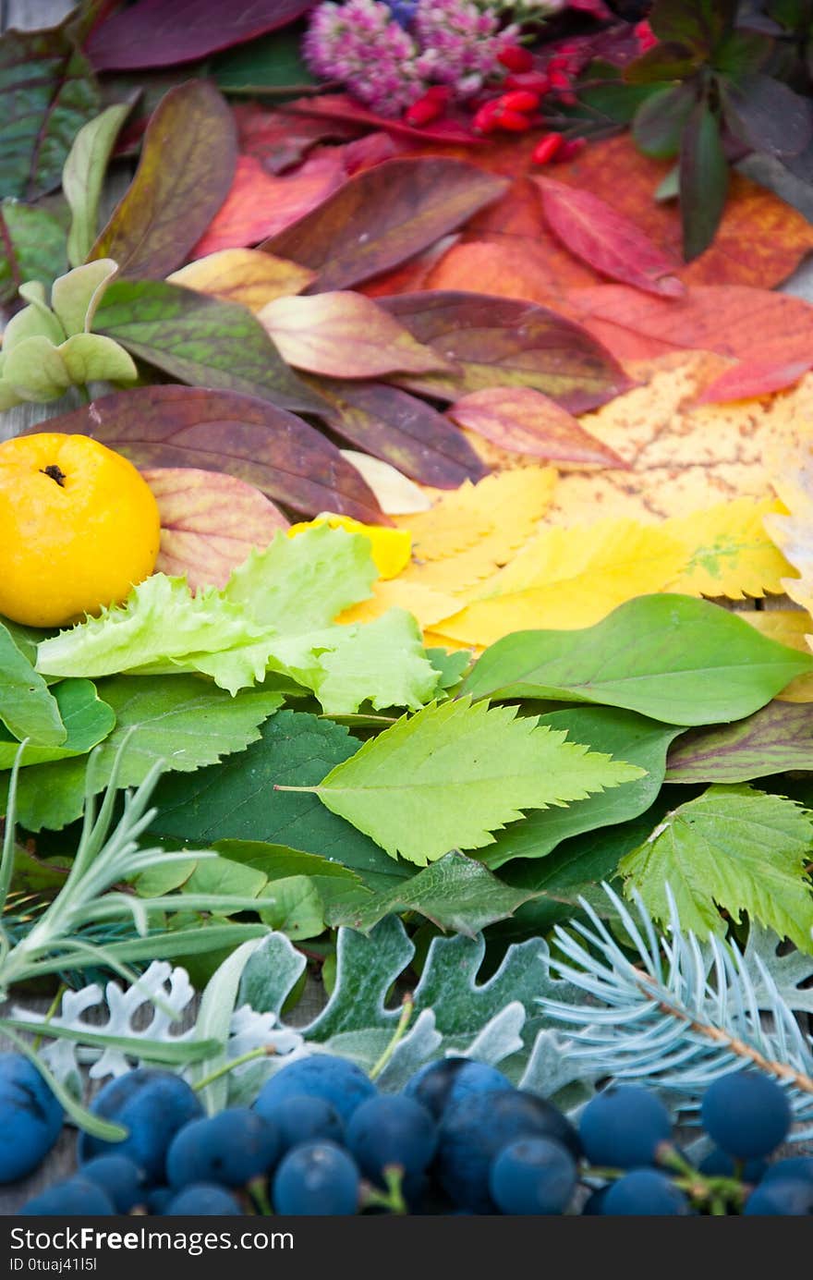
<question>What's farther from the viewpoint: the maroon leaf located at (228,445) or the large green leaf located at (461,777)?</question>
<answer>the maroon leaf</answer>
<question>Need depth of the orange leaf located at (345,338) from the camera.</question>
<answer>12.5 inches</answer>
